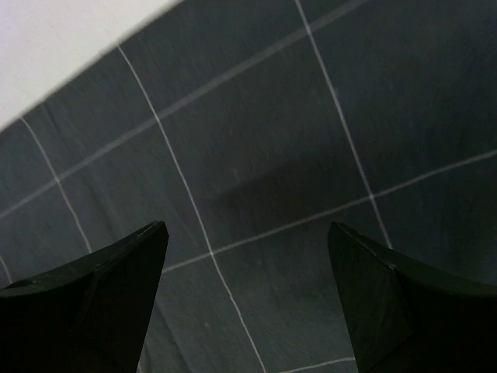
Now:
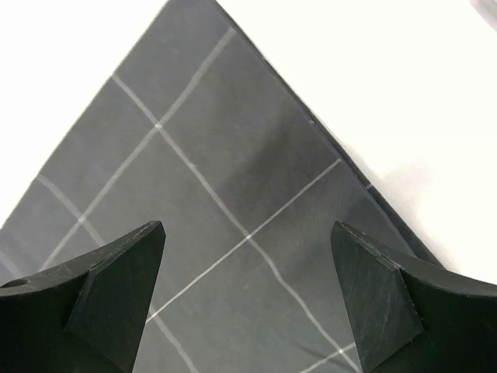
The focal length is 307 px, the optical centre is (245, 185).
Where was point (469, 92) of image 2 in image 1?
out of view
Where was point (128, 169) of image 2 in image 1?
[260, 77]
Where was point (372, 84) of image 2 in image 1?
out of view
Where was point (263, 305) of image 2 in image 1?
hidden
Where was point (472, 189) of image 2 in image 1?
out of view
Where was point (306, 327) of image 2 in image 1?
hidden
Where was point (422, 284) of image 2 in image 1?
on the gripper
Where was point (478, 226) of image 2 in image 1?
out of view
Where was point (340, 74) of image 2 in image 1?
out of view
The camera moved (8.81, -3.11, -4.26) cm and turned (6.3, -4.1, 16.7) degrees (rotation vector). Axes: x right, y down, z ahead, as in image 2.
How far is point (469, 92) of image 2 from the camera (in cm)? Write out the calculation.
Match in image 1: out of view, so can't triangulate
Estimated depth ≈ 14.5 cm
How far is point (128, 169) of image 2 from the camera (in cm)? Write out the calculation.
Match in image 1: (260, 77)
Lens distortion: small
Without the rotation = (260, 77) rotated by (-6.3, 4.1, -16.7) degrees = (255, 110)
Disparity in x = 255 − 128 = 127 px
Pixels from centre = 255 − 245 = 10 px
Depth = (focal length × move right − pixels from centre × move ahead) ÷ disparity = (307 × 8.81 − 10 × (-4.26)) ÷ 127 = (2704.67 − (-42.6)) ÷ 127 = 2747.27 ÷ 127 = 21.6 cm
